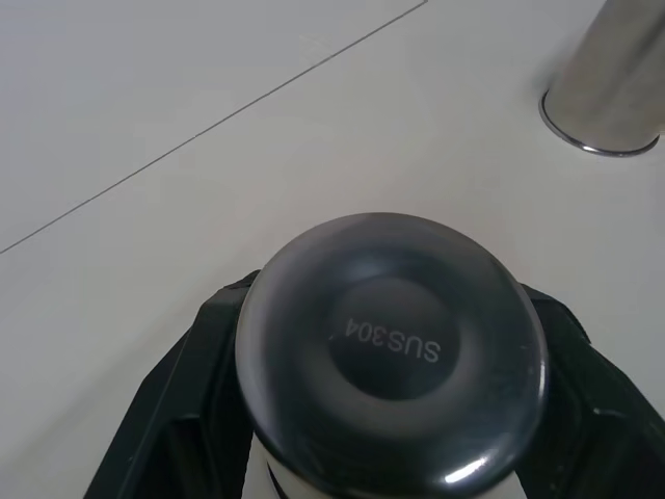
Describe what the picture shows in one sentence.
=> A black gripper is around a rounded, shiny dark object with lettering on it, above a pale surface where a metallic cylinder stands at the upper right.
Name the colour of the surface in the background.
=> Off-white or light grey
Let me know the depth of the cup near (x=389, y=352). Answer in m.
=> approx. 0.061 metres
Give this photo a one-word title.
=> Gripper
